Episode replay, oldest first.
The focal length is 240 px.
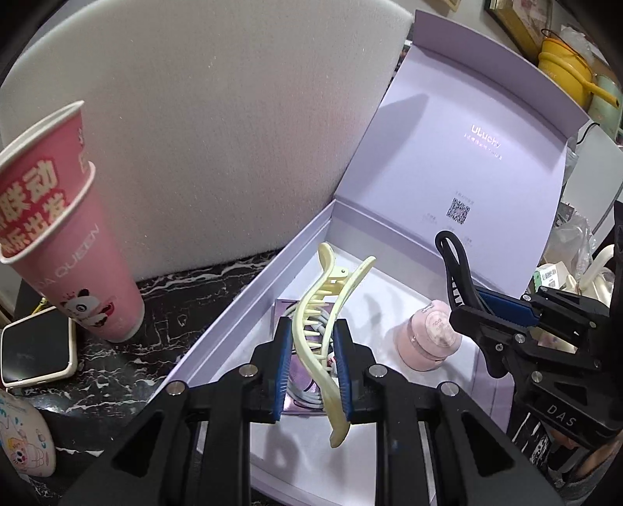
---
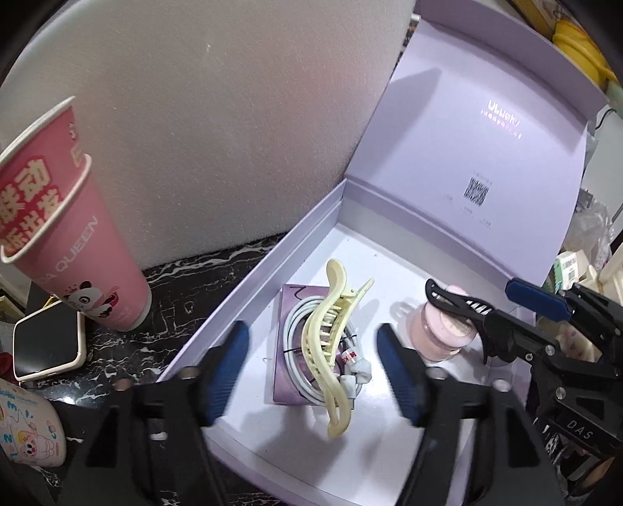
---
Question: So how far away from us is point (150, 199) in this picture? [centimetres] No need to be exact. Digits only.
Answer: 15

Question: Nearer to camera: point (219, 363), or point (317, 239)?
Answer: point (219, 363)

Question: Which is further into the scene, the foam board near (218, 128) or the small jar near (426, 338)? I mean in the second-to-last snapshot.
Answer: small jar

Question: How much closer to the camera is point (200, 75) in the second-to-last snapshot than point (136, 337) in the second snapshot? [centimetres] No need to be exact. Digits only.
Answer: 6

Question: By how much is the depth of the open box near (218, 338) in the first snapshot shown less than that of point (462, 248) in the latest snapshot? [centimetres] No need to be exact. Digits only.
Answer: 4

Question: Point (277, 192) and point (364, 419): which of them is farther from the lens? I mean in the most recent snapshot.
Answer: point (277, 192)

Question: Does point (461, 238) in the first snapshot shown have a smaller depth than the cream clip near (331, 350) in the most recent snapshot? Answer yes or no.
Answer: No

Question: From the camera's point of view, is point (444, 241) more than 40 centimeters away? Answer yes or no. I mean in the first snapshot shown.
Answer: No

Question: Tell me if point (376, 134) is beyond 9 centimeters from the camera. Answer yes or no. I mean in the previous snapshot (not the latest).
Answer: Yes

